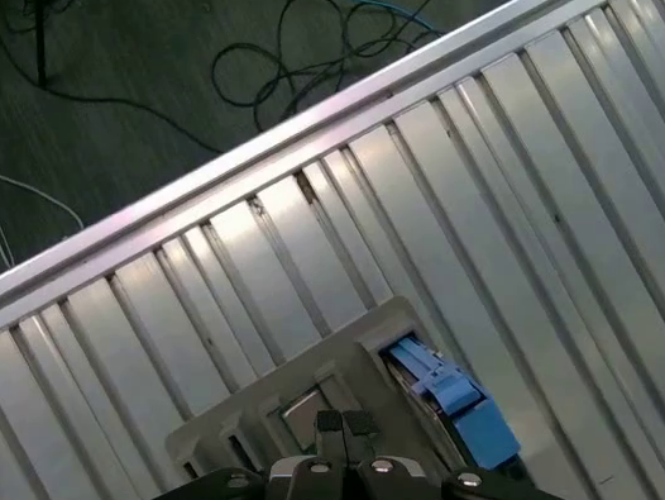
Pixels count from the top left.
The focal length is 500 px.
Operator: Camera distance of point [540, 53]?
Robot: About 39.8 cm
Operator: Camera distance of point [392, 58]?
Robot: About 124.2 cm
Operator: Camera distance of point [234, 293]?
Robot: About 37.5 cm
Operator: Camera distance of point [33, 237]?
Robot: About 114.9 cm
